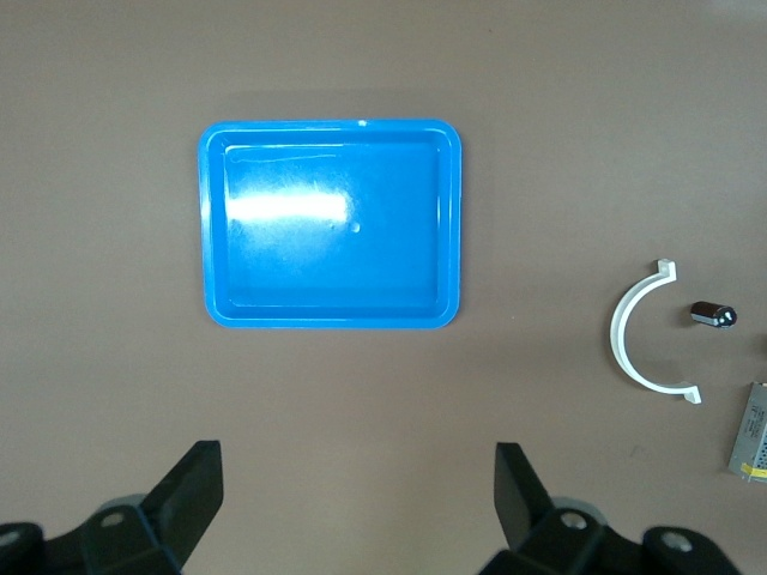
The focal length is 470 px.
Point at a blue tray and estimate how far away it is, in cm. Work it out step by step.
Location: (216, 228)
Edge pixels: (201, 224), (459, 224)
Size in pixels = 459 - 201 = 258 px
True size ≈ 33.3 cm
Depth = focal length · true size / size in pixels = 470 · 33.3 / 258 = 60.7 cm
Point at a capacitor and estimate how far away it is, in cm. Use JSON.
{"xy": [710, 316], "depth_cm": 58.7}
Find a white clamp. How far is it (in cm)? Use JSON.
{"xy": [618, 337], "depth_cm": 60.9}
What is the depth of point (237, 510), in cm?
67.6
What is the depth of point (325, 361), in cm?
64.4
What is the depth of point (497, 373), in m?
0.64
